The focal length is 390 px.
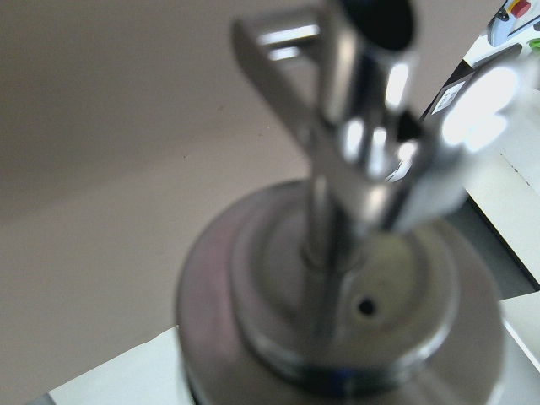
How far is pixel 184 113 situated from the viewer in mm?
357

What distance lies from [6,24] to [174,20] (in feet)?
0.330

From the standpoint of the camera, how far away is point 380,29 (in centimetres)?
9.1

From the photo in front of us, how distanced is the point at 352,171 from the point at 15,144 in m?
0.279

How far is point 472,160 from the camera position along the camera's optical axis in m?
0.109

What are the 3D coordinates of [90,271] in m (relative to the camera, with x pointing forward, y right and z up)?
(0.527, -0.243, -0.095)

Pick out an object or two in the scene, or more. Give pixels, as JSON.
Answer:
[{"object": "spout cap", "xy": [337, 279]}]

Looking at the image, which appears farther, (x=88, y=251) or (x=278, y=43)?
(x=88, y=251)

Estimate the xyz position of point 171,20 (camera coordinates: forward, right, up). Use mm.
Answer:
(269, -69, 125)

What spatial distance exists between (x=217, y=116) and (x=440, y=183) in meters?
0.306

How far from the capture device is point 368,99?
9.8cm

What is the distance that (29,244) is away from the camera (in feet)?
1.317

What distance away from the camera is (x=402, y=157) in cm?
10.7

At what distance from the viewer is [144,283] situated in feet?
2.206

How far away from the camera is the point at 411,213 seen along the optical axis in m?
0.111

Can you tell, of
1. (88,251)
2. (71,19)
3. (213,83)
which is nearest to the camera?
(71,19)

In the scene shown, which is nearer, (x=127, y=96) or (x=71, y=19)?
(x=71, y=19)

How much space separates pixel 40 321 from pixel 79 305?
0.183 feet
